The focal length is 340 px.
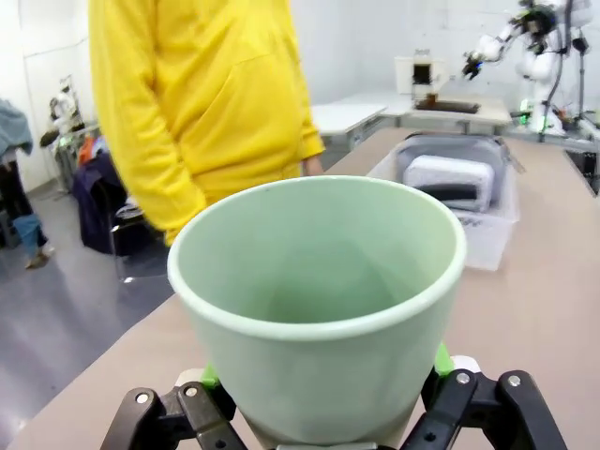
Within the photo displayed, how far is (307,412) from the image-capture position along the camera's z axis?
78 mm

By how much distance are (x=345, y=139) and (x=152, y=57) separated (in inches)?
34.60

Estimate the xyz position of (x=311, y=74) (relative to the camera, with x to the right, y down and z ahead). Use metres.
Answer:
(0.043, -1.442, 2.680)

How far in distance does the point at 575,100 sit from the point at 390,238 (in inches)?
140.25

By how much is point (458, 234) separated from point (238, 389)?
2.87 inches

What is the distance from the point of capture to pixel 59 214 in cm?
328.7

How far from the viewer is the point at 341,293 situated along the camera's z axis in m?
0.140

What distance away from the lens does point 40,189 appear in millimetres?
4127

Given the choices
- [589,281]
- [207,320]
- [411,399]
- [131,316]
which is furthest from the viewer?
[131,316]

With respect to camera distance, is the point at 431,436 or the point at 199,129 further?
the point at 199,129

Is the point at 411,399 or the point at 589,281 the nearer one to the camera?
the point at 411,399

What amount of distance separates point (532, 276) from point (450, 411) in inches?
14.24

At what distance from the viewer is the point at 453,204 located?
48.0cm

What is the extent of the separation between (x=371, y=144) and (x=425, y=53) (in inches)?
72.30

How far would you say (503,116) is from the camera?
164.3cm

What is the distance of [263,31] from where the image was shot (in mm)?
542

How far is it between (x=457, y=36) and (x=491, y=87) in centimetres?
63.3

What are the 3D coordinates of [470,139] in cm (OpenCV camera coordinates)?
(27.3, -17.2, 50.5)

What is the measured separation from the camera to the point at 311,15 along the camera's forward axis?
97.28 inches

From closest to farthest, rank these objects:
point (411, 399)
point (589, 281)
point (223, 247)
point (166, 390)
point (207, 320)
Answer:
point (207, 320) → point (411, 399) → point (223, 247) → point (166, 390) → point (589, 281)

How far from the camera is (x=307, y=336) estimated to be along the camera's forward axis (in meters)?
0.062

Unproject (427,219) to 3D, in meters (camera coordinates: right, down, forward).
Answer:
(0.039, -0.007, 0.105)

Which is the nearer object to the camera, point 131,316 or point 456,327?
point 456,327
